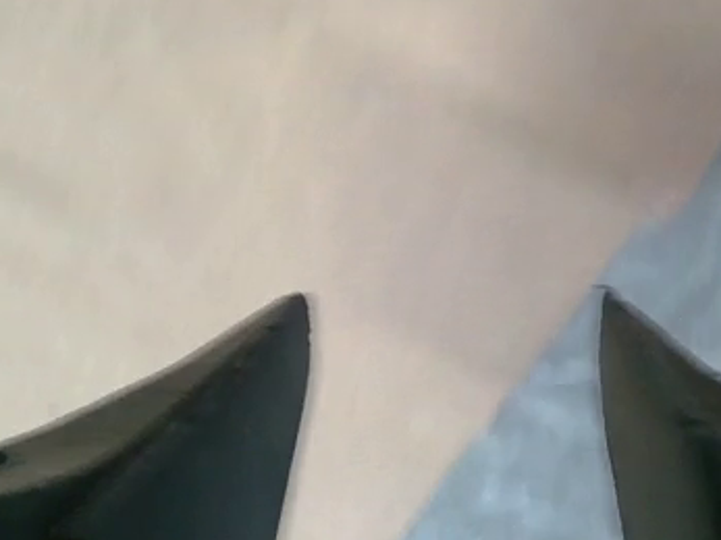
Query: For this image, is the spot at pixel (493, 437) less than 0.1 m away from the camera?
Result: nope
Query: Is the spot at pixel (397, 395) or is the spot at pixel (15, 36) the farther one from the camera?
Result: spot at pixel (397, 395)
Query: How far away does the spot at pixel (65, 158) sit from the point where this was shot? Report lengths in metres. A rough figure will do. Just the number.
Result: 0.25
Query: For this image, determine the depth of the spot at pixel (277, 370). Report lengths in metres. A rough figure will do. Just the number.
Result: 0.13
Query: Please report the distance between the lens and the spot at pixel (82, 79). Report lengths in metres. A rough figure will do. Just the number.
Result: 0.24
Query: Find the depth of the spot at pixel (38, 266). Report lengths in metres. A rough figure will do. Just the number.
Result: 0.27
